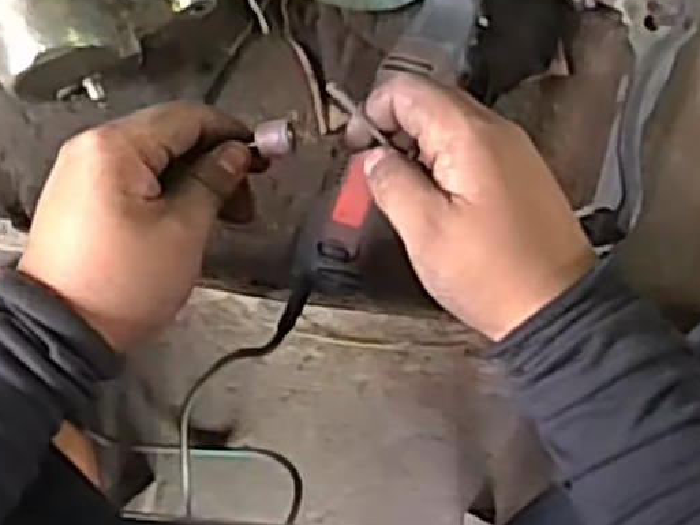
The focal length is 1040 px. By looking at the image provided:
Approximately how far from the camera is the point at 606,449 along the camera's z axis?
371 mm

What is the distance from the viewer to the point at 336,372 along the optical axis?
2.722ft

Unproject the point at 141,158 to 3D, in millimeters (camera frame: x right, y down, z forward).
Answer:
(-77, -38, 385)

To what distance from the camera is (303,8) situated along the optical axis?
2.047 feet

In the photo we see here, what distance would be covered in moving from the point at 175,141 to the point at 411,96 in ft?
0.301

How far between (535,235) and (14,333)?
0.189 metres

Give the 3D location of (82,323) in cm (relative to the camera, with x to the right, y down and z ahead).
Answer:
(-9.6, 2.2, 37.3)

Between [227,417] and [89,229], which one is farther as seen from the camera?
[227,417]

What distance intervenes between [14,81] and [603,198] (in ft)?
1.094

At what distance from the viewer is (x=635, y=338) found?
37.4 cm

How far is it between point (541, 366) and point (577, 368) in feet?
0.046

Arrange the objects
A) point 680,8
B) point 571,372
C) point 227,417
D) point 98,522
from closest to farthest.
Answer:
point 571,372 < point 98,522 < point 680,8 < point 227,417

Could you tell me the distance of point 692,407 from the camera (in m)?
0.367

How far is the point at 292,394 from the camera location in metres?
0.829

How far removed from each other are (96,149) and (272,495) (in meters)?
0.480

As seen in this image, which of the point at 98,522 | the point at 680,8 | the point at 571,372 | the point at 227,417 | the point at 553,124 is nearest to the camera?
the point at 571,372

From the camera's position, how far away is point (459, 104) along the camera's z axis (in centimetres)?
39.6

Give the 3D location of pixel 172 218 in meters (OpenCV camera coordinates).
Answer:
(-0.065, -0.016, 0.384)

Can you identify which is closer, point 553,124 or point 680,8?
point 680,8

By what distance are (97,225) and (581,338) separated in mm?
179

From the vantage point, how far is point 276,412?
829mm

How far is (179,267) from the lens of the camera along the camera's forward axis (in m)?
0.389

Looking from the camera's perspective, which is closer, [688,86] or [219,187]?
[219,187]
